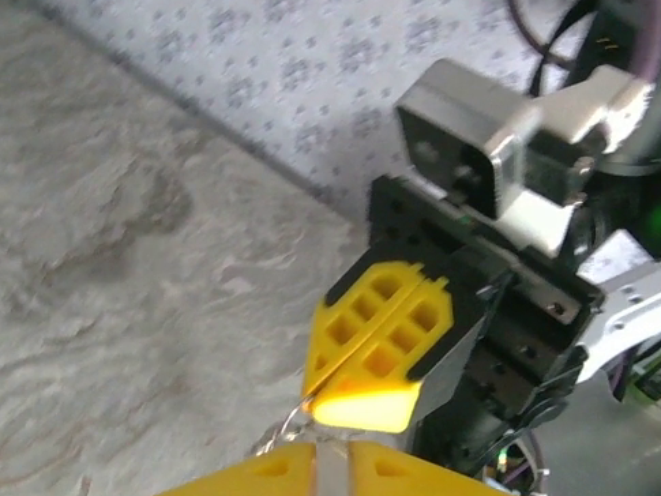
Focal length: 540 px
> How much is the distance from the surface at (x=481, y=361) to the surface at (x=458, y=6)?
53.2 cm
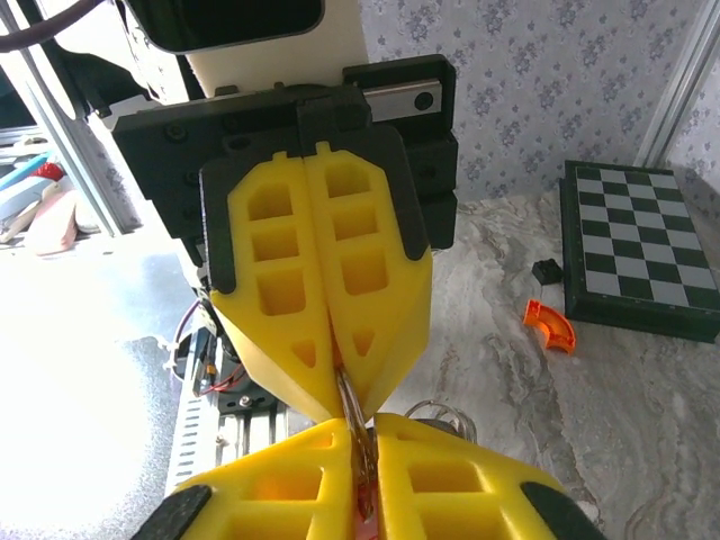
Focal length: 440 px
> How much is the distance from the surface at (x=316, y=99) to the surface at (x=398, y=197)?
4.1 cm
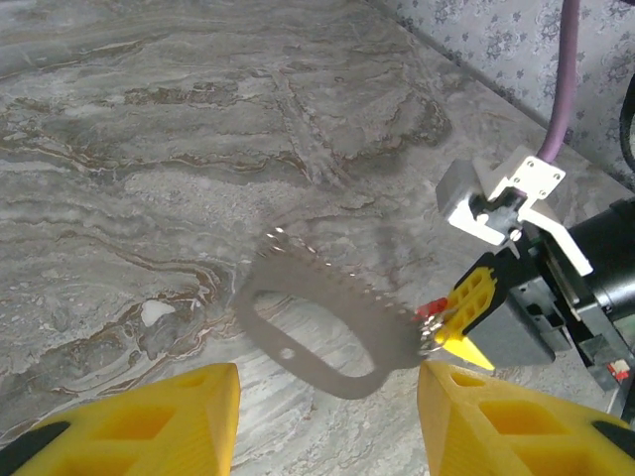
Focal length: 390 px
> How much is the distance from the surface at (x=73, y=381) to the surface at (x=285, y=119)?
31.3 cm
